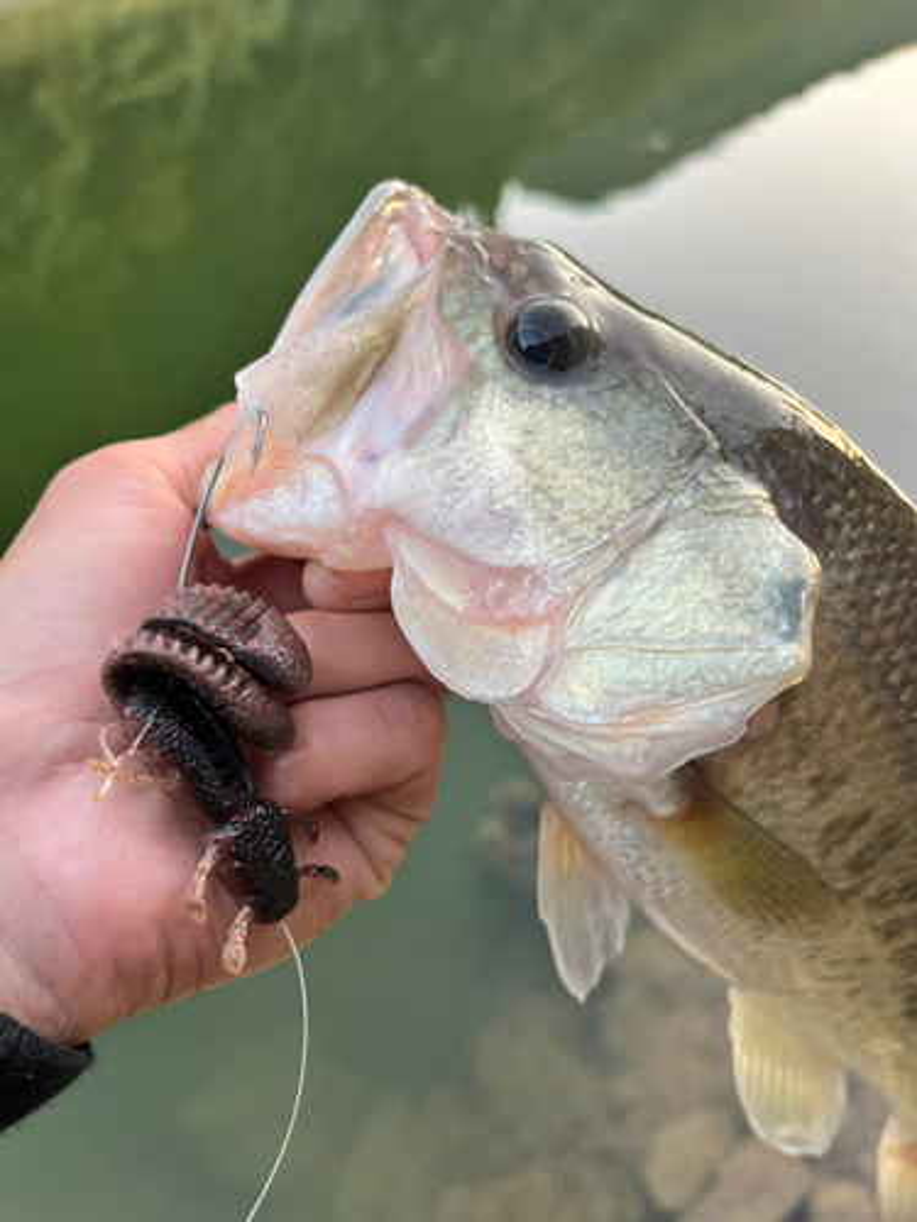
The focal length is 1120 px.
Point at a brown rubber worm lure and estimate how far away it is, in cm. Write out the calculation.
Position in the image: (204, 731)
Edge pixels: (218, 463), (243, 966)
Size in pixels = sqrt((243 - 218)^2 + (966 - 463)^2) = 504 px
Physical size: about 8.8 cm
Depth = focal length * physical size / size in pixels = 1120 * 8.8 / 504 = 19.6 cm
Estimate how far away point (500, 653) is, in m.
0.199
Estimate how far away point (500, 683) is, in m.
0.200
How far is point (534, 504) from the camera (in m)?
0.196
